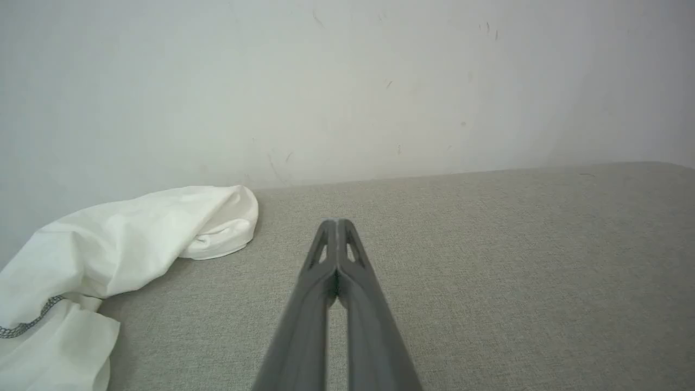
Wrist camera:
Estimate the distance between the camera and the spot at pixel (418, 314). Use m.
~0.223 meters
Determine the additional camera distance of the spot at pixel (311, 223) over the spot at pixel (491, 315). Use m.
~0.118 meters
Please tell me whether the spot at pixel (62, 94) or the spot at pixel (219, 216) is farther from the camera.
the spot at pixel (62, 94)
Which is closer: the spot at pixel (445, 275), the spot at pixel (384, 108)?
the spot at pixel (445, 275)
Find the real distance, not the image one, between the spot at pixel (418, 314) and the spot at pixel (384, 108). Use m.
~0.384 meters
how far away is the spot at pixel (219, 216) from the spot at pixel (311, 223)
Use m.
~0.109 meters
